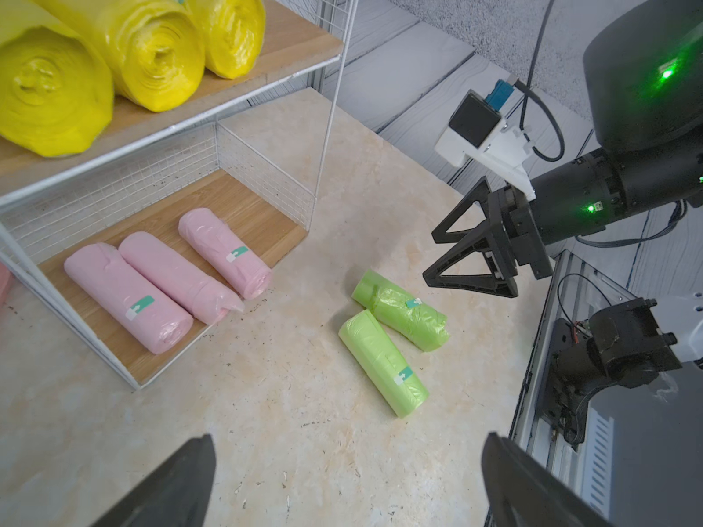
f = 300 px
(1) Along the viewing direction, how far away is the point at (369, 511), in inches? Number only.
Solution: 11.7
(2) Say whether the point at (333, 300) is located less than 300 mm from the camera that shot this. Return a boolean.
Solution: False
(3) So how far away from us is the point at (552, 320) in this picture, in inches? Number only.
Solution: 20.8
